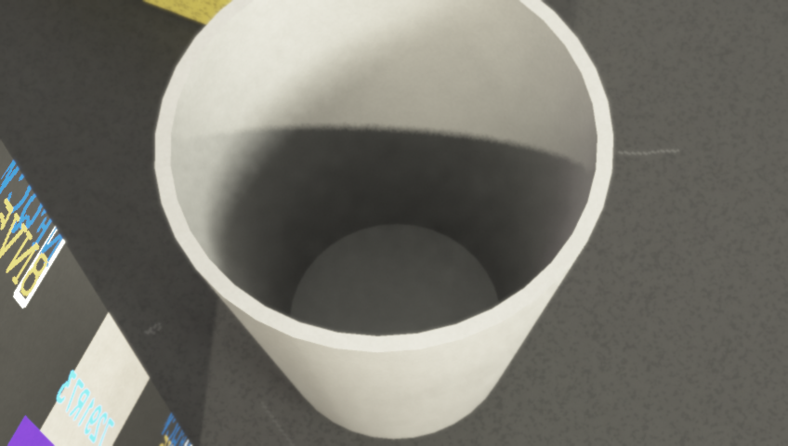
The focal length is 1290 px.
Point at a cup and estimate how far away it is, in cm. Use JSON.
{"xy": [386, 190], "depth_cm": 33.4}
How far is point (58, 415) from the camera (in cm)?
23.1
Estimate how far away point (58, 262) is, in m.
0.207
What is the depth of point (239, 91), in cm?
27.4
